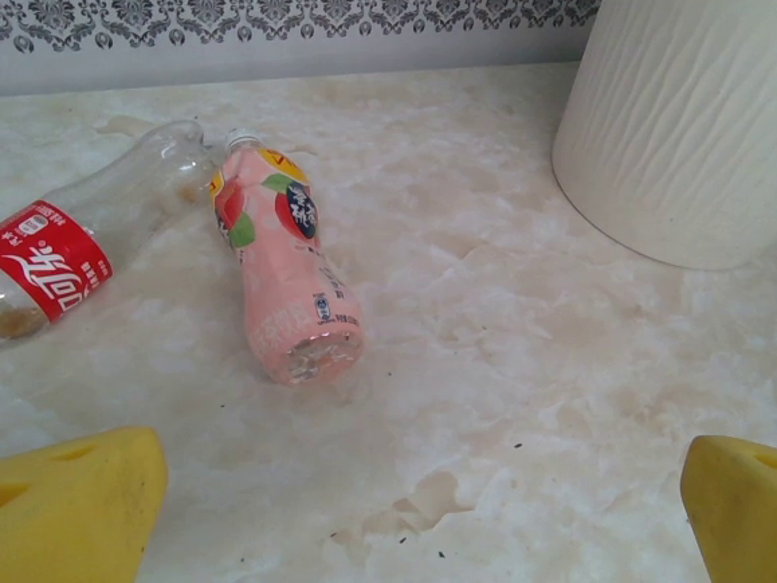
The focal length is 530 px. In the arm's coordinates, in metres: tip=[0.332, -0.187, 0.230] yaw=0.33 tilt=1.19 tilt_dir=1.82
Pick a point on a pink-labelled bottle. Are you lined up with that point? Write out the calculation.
Pink-labelled bottle: at (302, 315)
Where the gripper would land if lowered vertically: below the picture
Error right in the picture ~ -0.039 m
Error up in the picture ~ 0.132 m
Picture right, in the arm's axes = (cos(yaw), sin(yaw)) = (cos(0.33), sin(0.33)) = (0.946, 0.324)
Picture up, in the arm's axes = (-sin(yaw), cos(yaw)) = (-0.324, 0.946)
Move = error right * picture right + error up * picture up = -0.039 * (0.946, 0.324) + 0.132 * (-0.324, 0.946) = (-0.080, 0.112) m
Goal = tip + move = (0.332, -0.187) + (-0.080, 0.112) = (0.252, -0.075) m
Distance to move = sqrt((-0.080)**2 + 0.112**2) = 0.138 m
Lined up (within 0.02 m)? 0.138 >= 0.02, so no
